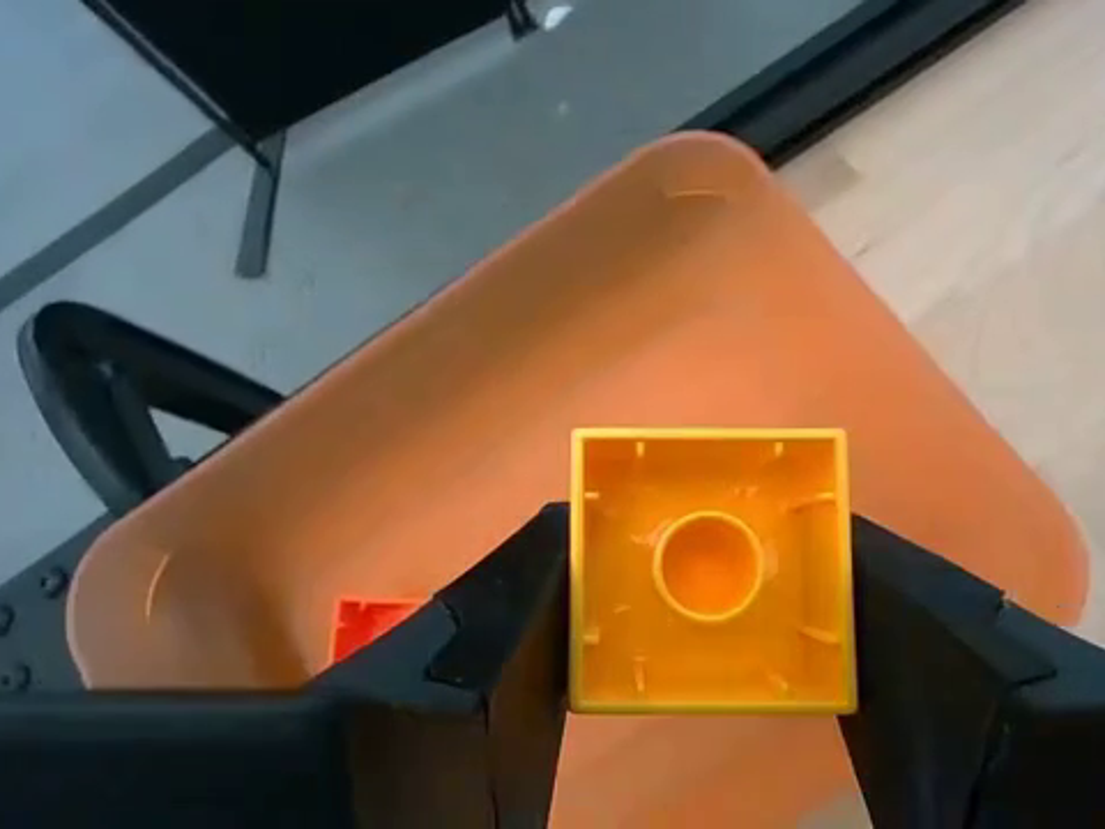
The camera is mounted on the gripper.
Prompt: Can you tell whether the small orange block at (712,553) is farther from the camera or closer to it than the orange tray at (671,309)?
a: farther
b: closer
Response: b

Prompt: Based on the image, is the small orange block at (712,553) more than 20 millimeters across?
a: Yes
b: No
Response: a

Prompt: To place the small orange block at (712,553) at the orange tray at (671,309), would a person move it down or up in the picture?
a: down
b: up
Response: b

